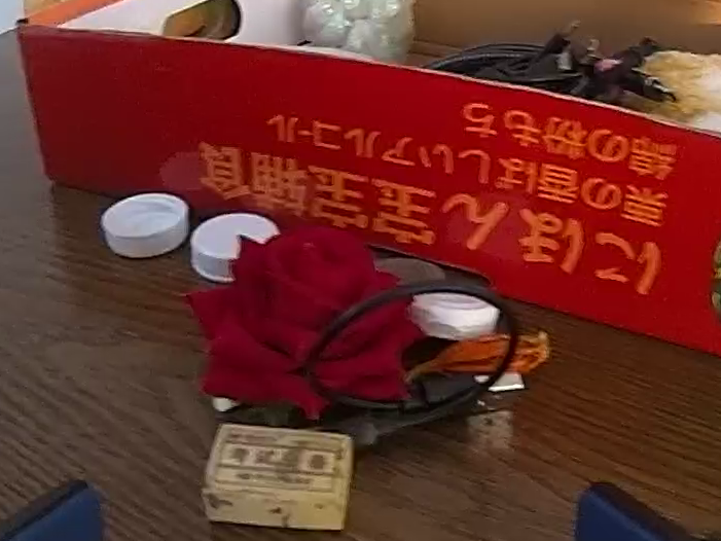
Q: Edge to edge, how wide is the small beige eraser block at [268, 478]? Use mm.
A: ~22 millimeters
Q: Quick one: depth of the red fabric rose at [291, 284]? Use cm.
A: ~18.4 centimeters
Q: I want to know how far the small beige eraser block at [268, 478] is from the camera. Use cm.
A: ~16.4 centimeters
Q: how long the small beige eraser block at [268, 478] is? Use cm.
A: ~3.2 centimeters
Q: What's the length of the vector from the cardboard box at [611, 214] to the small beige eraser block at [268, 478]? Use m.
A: ~0.117 meters
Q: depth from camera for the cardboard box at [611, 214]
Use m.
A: ~0.203 meters
